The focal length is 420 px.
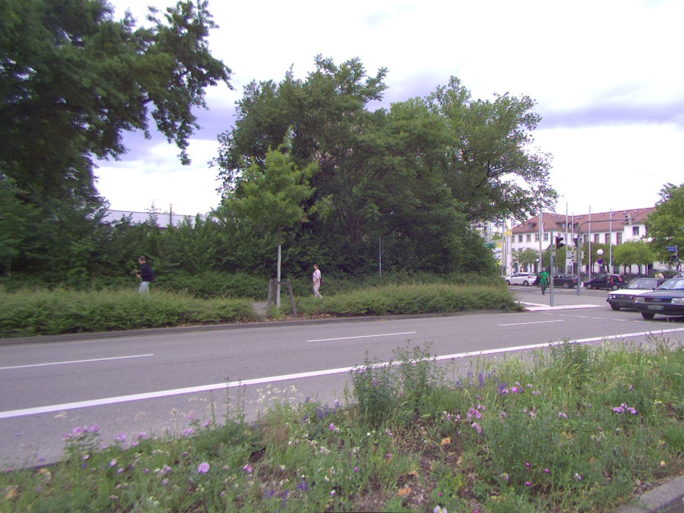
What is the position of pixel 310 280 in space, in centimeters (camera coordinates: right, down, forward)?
(-149, 112, 2026)

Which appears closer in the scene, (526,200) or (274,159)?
(274,159)

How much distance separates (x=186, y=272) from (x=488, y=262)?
18584 mm

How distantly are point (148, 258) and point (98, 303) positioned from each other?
5076mm

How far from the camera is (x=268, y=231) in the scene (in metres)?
20.9

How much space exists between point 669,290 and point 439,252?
13.7 meters

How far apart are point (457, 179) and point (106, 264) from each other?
69.8 feet

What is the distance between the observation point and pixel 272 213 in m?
12.4

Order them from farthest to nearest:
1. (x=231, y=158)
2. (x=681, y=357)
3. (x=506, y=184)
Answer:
(x=506, y=184)
(x=231, y=158)
(x=681, y=357)

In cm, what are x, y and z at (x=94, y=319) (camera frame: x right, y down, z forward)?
(-594, 147, 1048)

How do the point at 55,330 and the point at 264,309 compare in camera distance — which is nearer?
the point at 55,330

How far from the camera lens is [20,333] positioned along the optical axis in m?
9.67

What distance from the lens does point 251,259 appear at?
62.8ft

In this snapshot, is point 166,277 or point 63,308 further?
point 166,277

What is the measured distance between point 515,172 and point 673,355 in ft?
102

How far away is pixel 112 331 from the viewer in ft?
34.1

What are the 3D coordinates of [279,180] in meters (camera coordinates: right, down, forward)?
(-1.96, -2.31, 13.54)

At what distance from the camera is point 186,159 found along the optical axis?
734 inches

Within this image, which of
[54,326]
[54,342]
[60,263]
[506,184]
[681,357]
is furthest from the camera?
[506,184]

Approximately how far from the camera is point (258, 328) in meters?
10.7

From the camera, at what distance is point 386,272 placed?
22446mm

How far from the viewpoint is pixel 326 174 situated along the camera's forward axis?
861 inches

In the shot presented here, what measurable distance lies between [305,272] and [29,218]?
36.2ft
